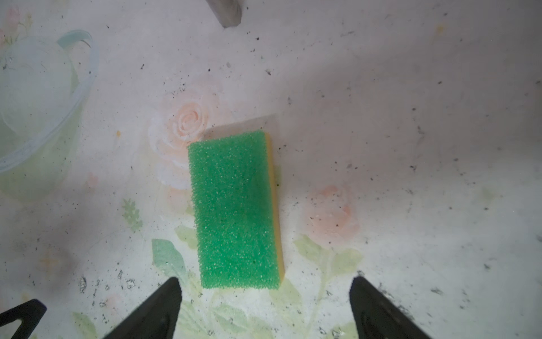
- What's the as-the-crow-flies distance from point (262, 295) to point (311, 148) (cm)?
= 12.7
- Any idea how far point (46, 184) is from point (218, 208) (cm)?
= 24.3
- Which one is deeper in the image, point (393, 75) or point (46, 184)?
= point (46, 184)
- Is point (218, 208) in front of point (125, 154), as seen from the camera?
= yep
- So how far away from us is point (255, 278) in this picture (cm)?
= 14.8
